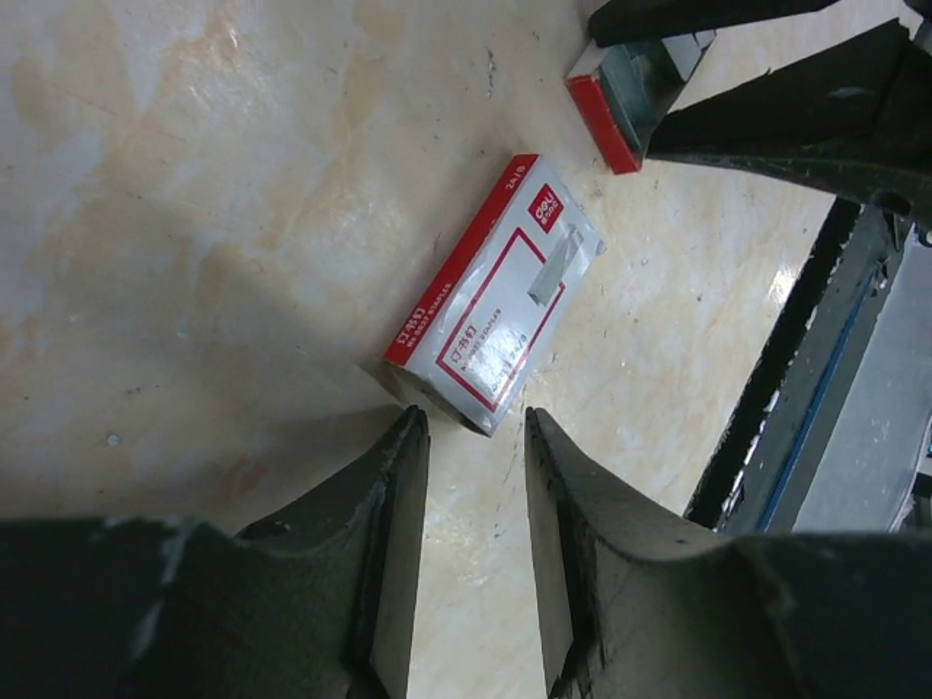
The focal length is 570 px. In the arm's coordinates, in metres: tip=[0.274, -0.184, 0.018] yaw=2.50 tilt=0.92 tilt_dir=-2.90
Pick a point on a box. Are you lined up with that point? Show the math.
Box: at (471, 342)
Going straight down, the gripper lands at: (474, 422)
Offset right in the image ≈ -0.001 m
Offset up in the image ≈ 0.022 m
Image right, in the arm's axes = (cos(yaw), sin(yaw)) = (cos(2.50), sin(2.50)) = (-0.801, 0.598)
Image up, in the arm's axes = (-sin(yaw), cos(yaw)) = (-0.598, -0.801)
Move = offset right · image right + offset up · image up = -0.001 · (-0.801, 0.598) + 0.022 · (-0.598, -0.801) = (-0.012, -0.018) m
Target = tip + move = (0.274, -0.184) + (-0.012, -0.018) = (0.262, -0.202) m
Distance to move = √((-0.012)² + (-0.018)²) = 0.022 m
Lined up (within 0.02 m)? 0.022 ≥ 0.02, so no
